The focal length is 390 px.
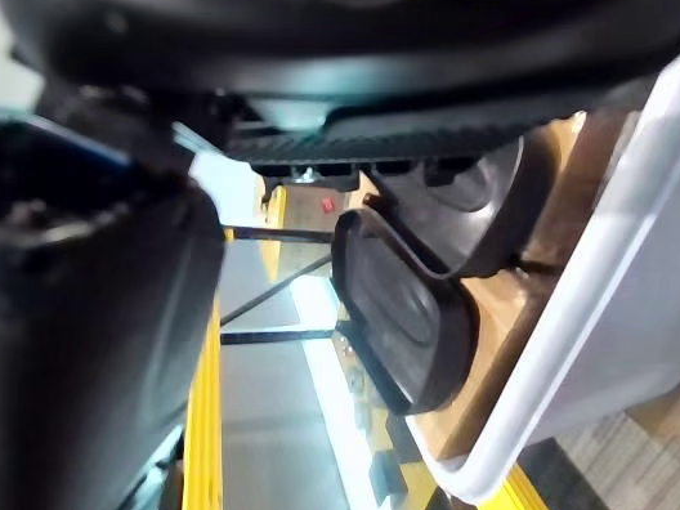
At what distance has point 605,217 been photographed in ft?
0.775

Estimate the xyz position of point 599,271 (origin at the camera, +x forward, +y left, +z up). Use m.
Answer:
(0.250, -0.161, -0.010)

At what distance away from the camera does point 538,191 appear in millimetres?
270

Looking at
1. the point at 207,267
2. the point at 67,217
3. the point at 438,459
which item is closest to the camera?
the point at 67,217

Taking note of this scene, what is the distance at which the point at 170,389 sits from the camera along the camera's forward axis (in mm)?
70

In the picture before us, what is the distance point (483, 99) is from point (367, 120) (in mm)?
17

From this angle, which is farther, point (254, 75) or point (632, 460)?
point (632, 460)

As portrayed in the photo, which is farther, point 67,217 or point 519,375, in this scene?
point 519,375

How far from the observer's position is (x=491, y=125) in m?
0.063

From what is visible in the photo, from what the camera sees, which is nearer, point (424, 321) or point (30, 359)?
point (30, 359)

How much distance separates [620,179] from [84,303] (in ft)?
0.874

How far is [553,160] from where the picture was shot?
0.855 feet

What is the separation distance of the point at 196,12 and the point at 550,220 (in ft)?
0.925

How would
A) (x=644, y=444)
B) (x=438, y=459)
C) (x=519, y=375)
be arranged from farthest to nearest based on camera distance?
(x=644, y=444) → (x=438, y=459) → (x=519, y=375)

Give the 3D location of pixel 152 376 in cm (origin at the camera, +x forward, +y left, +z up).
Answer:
(6.3, 3.1, -2.0)

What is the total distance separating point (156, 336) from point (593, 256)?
263 mm

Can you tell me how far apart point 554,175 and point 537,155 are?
0.023m

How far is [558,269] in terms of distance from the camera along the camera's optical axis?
0.916 feet

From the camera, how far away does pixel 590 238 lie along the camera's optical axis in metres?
0.245

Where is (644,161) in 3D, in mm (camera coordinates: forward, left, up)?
(216, -164, 50)

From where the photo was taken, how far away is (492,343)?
1.040 ft

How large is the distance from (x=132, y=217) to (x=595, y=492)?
1.018 metres

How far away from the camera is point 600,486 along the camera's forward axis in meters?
0.778
